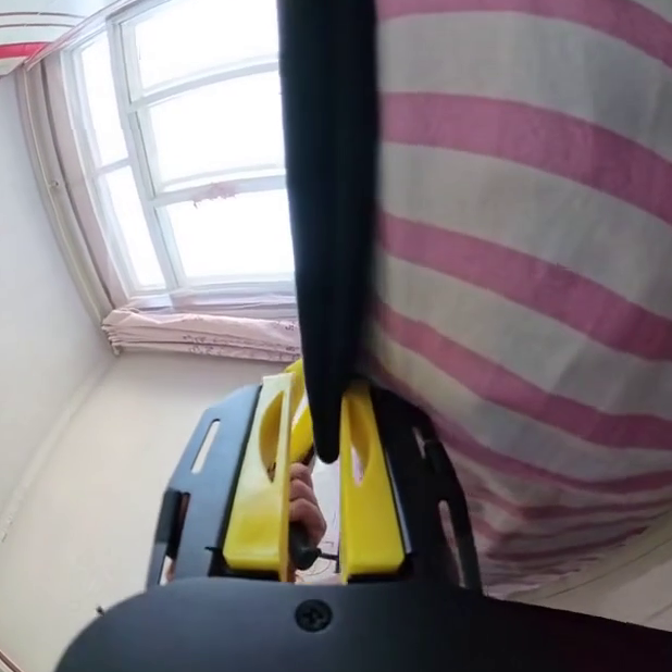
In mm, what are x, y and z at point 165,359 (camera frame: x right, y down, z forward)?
(-1991, 226, 3219)

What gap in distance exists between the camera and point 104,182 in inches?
98.73

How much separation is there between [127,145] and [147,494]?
3216 mm

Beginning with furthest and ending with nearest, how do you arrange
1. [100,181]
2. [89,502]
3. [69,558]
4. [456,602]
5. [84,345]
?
1. [84,345]
2. [100,181]
3. [89,502]
4. [69,558]
5. [456,602]

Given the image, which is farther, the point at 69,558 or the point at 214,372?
the point at 214,372

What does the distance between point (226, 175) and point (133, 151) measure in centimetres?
105.2

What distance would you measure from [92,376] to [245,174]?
2.891m

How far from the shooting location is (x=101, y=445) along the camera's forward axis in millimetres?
2250

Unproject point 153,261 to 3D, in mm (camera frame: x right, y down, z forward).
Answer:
(-2029, -903, 3042)

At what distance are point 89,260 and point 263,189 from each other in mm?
2300

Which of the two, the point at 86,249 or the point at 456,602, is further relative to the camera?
the point at 86,249

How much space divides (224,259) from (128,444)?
6.700ft

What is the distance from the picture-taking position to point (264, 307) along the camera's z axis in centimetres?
295.8

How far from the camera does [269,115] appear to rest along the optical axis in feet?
6.867

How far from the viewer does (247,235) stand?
2757 mm

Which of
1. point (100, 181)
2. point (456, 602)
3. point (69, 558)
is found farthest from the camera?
point (100, 181)

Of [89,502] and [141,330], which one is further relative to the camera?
[141,330]

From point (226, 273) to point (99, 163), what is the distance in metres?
1.946

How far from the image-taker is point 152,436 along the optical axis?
2383 mm

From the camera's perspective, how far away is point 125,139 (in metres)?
2.214

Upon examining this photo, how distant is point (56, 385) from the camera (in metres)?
2.404

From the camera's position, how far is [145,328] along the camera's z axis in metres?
3.067

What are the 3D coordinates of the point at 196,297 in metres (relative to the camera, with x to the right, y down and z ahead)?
(-1.488, -0.448, 3.065)
